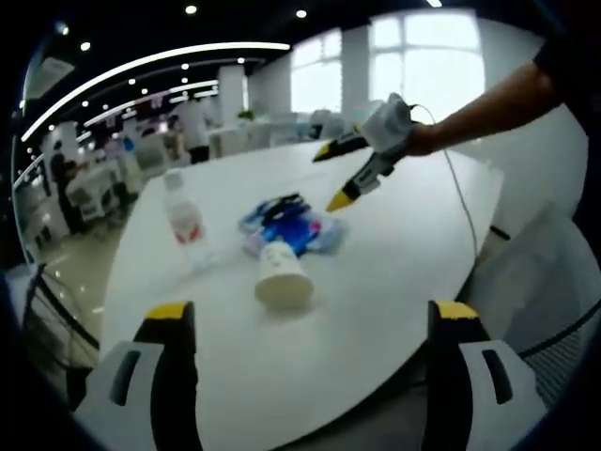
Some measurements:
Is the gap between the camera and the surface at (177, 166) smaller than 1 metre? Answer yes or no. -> No.
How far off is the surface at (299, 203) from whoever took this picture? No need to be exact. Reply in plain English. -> Around 0.39 metres.
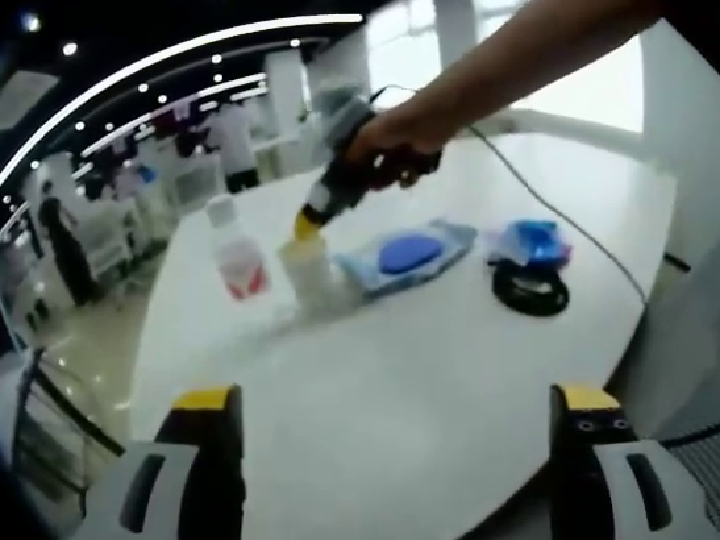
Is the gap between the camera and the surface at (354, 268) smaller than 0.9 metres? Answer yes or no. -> Yes.
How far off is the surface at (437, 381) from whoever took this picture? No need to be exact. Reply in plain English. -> Around 0.25 metres.
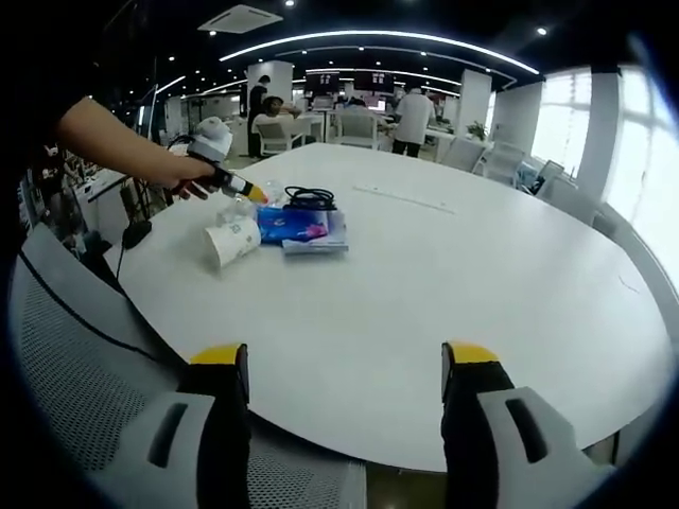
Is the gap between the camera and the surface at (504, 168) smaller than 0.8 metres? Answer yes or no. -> No.
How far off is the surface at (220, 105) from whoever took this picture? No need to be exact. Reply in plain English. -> Around 4.39 metres.
